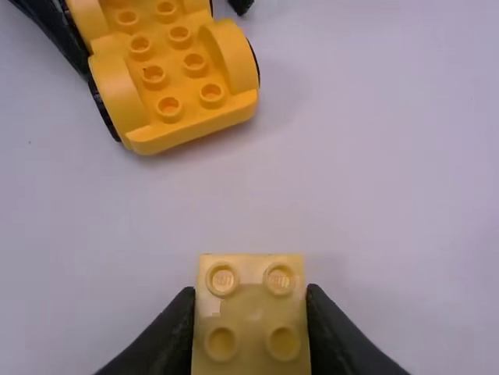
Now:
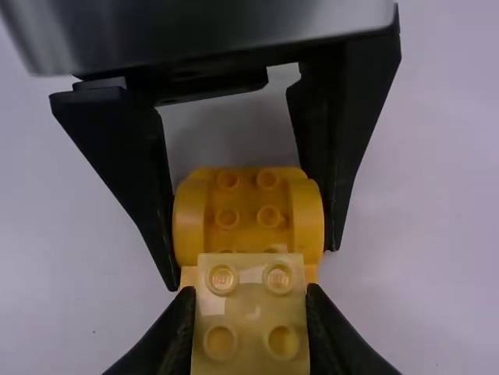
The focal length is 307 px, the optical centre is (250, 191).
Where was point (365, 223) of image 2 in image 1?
[262, 17]
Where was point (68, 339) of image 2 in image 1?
[9, 164]
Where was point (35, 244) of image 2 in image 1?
out of view
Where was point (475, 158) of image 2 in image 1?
out of view
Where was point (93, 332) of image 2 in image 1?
[35, 152]
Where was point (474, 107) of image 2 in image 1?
out of view
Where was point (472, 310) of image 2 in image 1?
[360, 51]
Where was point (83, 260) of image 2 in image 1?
[1, 102]
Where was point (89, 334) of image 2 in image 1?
[31, 155]
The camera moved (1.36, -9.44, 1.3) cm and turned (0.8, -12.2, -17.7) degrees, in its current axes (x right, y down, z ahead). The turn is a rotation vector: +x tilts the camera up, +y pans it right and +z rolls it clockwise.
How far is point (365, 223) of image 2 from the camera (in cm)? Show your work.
In image 1: (262, 17)
Lens distortion: small
Corrected for the turn = (262, 17) rotated by (-0.8, 12.2, 17.7) degrees = (383, 37)
Disparity in y = 37 − 223 = -186 px
Pixels from centre = 37 − 191 = -154 px
Depth = (focal length × move down − pixels from centre × move ahead) / disparity = (307 × (-9.44) − (-154) × 1.3) / (-186) = (-2898.08 − (-200.2)) / (-186) = -2697.88 / (-186) = 14.5 cm
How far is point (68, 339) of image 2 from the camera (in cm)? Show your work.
In image 1: (9, 164)
Lens distortion: small
Corrected for the turn = (9, 164) rotated by (-0.8, 12.2, 17.7) degrees = (116, 117)
Disparity in y = 117 − 339 = -222 px
Pixels from centre = 117 − 191 = -74 px
Depth = (focal length × move down − pixels from centre × move ahead) / disparity = (307 × (-9.44) − (-74) × 1.3) / (-222) = (-2898.08 − (-96.2)) / (-222) = -2801.88 / (-222) = 12.6 cm
